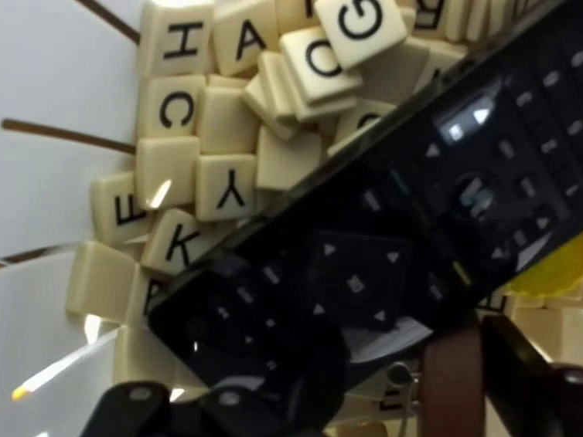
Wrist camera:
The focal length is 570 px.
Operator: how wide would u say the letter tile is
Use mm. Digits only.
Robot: 17
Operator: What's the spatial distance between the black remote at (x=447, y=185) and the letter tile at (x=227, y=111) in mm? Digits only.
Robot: 64
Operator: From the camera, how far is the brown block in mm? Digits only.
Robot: 148
